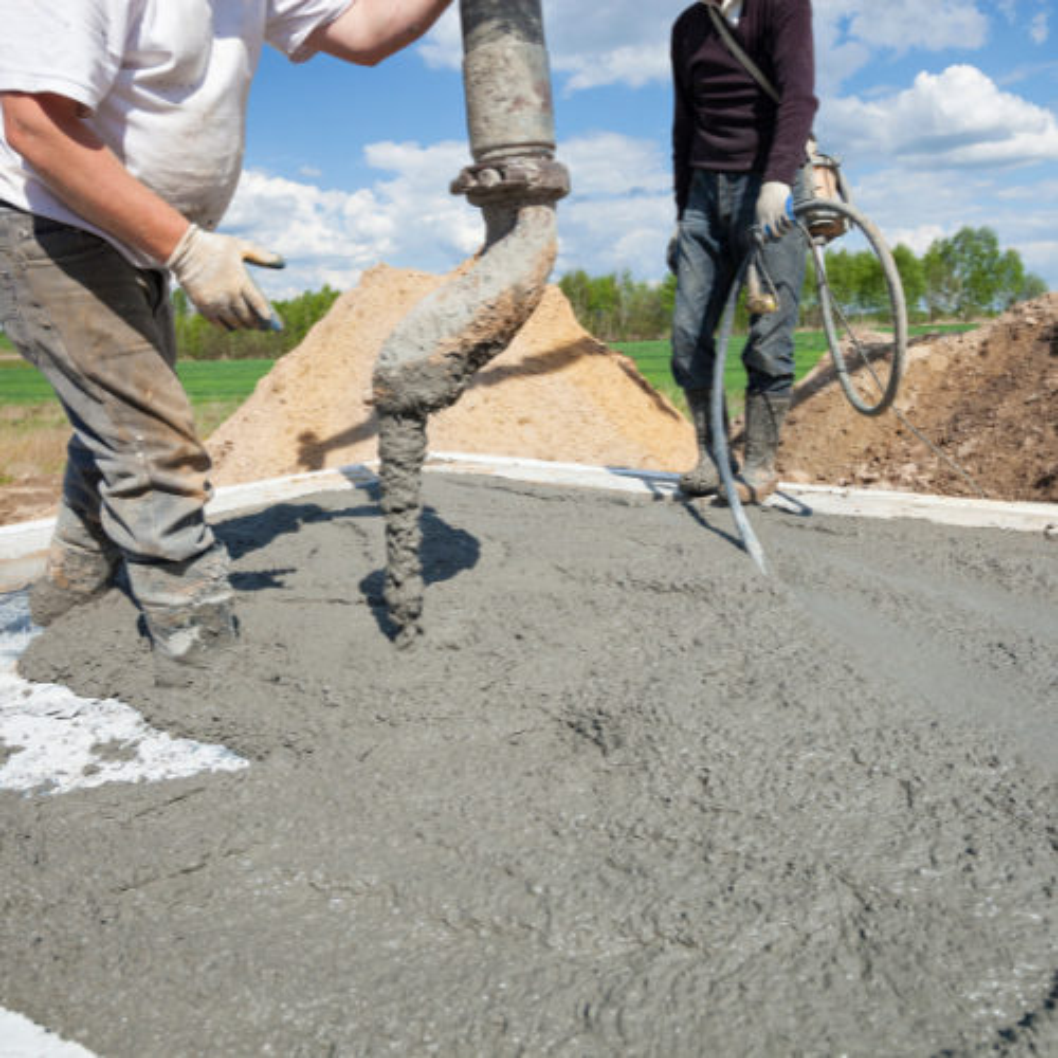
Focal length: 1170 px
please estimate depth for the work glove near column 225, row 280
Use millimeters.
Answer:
1970 mm
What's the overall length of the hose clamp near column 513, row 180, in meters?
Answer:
0.21 m
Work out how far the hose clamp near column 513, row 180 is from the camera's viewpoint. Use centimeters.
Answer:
210 cm
